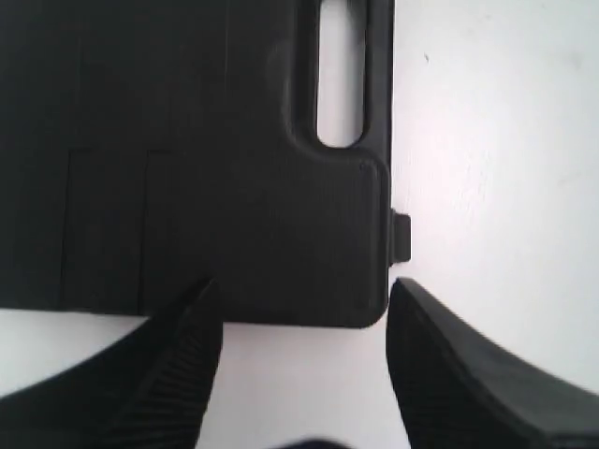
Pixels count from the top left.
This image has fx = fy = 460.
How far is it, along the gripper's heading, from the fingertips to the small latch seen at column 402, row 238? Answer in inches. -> 5.0 inches from the fingertips.
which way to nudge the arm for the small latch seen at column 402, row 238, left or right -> For the small latch seen at column 402, row 238, it's right.
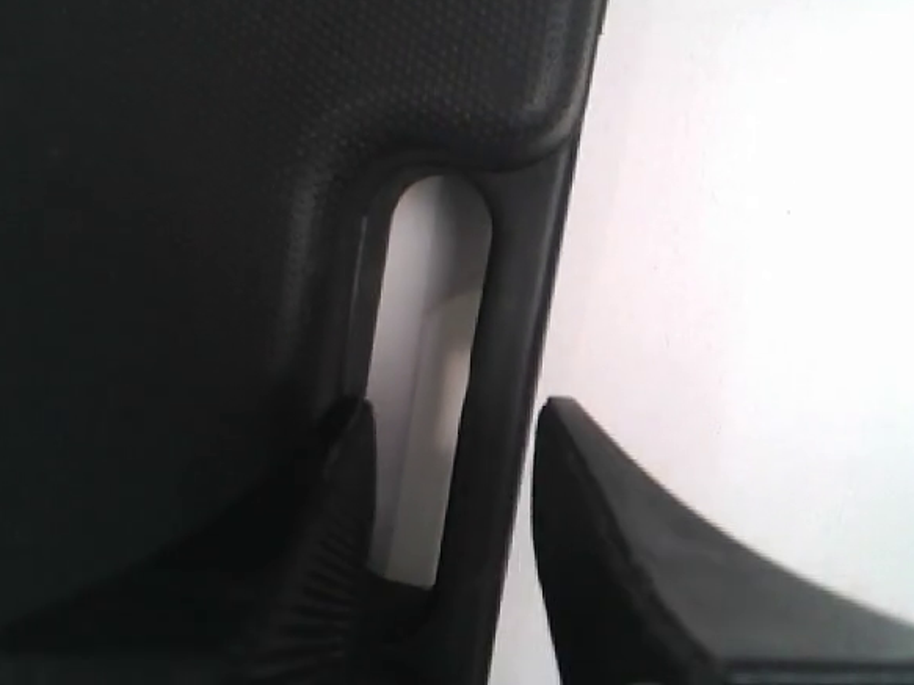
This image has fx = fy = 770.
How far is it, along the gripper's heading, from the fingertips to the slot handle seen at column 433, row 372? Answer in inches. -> 2.7 inches from the fingertips.
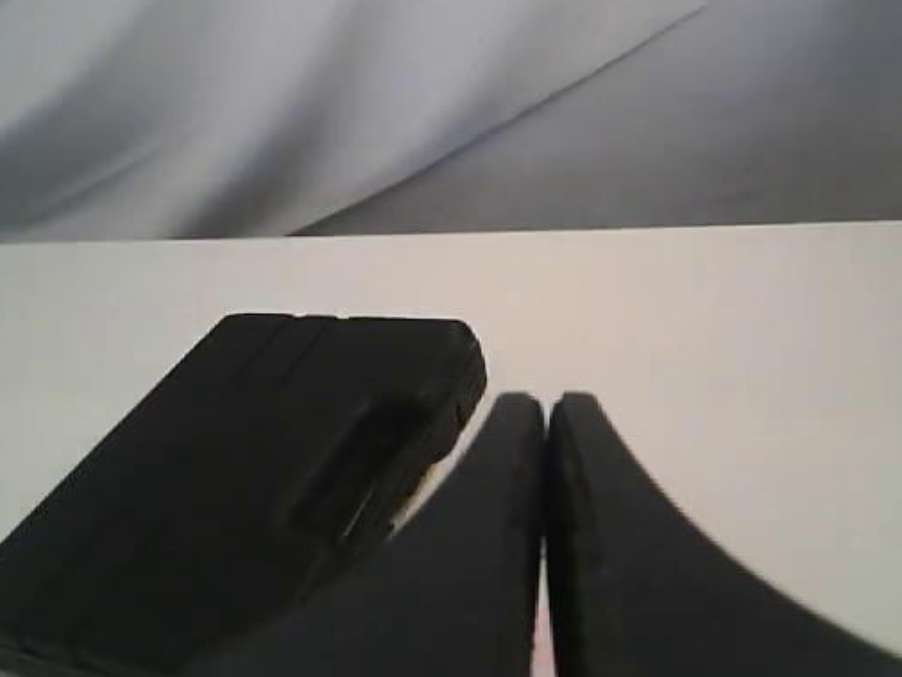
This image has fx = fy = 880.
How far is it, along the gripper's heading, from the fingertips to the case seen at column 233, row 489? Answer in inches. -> 13.1 inches from the fingertips.
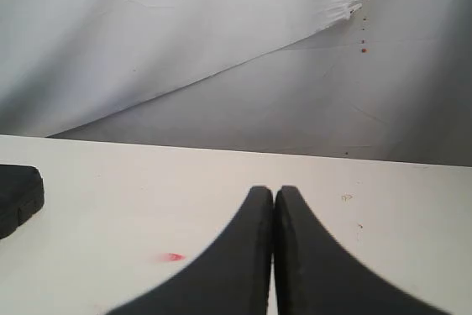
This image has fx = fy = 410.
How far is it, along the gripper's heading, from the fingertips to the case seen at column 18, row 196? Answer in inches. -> 12.3 inches from the fingertips.
